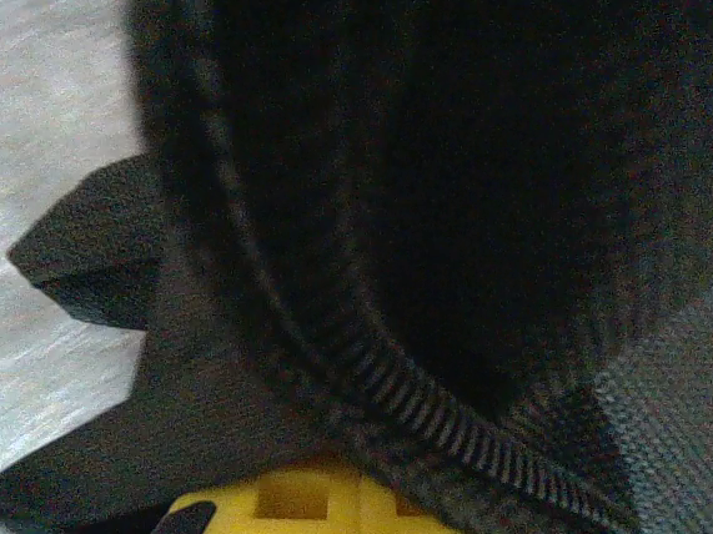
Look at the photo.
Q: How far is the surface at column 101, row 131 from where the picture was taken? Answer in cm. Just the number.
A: 11.4
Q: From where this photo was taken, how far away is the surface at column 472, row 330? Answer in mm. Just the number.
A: 66
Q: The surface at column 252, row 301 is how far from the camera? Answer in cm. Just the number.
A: 5.1
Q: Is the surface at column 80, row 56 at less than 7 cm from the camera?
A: no
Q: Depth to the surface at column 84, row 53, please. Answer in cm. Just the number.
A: 11.1
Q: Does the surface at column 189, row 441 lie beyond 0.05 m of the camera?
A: yes
